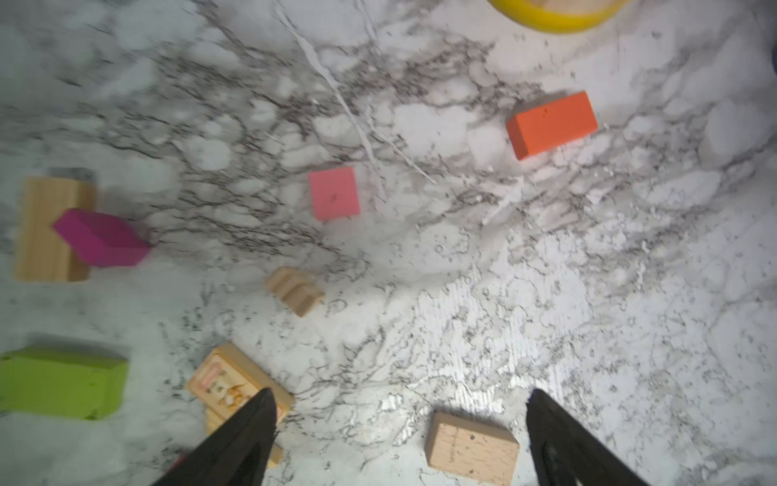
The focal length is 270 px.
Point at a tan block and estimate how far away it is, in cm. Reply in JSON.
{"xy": [470, 449], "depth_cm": 18.4}
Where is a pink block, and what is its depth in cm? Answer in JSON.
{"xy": [333, 184], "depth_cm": 18.3}
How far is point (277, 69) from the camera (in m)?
0.197
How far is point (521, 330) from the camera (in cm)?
20.6
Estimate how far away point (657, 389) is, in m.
0.214
